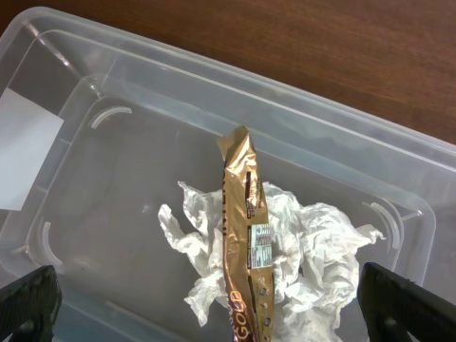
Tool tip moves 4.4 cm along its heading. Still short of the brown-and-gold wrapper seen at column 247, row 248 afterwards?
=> Yep
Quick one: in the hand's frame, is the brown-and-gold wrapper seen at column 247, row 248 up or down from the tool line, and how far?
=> Down by 6.7 cm
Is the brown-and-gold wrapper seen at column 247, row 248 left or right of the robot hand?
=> Right
